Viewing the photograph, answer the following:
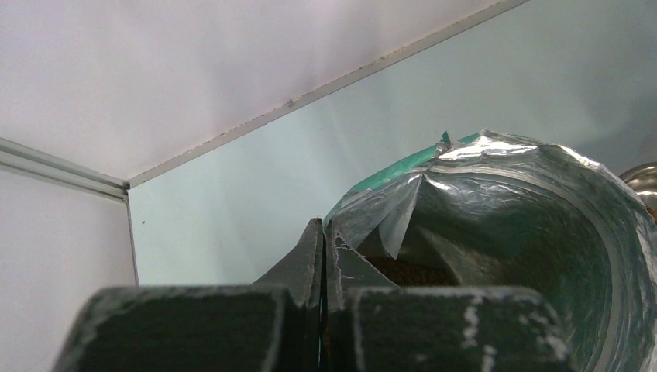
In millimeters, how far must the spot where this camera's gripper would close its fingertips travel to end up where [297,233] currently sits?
369

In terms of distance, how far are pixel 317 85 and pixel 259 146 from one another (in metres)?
0.15

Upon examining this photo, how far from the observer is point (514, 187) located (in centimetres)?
15.7

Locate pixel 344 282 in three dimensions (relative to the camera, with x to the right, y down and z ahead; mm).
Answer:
(3, 23, 80)

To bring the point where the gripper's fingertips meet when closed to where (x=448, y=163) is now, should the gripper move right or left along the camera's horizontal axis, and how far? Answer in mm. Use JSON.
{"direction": "right", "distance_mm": 56}

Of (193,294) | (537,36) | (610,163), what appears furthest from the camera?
(537,36)

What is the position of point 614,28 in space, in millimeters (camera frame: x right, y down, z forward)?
(405, -227, 473)

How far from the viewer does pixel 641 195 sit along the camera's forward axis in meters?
0.39

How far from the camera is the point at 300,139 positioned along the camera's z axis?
1.827 ft

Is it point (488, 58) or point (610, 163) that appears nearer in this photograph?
point (610, 163)

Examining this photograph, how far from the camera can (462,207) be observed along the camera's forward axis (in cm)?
17.0

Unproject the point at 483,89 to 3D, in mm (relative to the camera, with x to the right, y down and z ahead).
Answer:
(230, -146, 498)

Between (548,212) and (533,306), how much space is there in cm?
14.8

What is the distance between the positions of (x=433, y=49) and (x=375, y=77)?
10.4 centimetres

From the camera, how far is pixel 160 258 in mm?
563

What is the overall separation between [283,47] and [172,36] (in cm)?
14.7

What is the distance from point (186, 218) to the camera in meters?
0.57

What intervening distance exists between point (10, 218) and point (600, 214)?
25.18 inches

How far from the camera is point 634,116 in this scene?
0.43 meters

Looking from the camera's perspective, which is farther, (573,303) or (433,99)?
(433,99)

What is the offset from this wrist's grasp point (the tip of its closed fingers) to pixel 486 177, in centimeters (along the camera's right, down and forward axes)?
(7.6, -2.2, 0.8)

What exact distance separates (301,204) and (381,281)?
0.45m

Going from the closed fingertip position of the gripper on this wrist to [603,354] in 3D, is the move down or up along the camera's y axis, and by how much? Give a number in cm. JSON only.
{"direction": "down", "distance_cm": 4.6}

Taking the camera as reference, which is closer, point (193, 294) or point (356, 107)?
point (193, 294)

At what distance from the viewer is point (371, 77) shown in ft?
1.83

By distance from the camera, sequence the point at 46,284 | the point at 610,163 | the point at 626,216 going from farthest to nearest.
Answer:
the point at 46,284 > the point at 610,163 > the point at 626,216

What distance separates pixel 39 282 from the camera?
45.6 cm
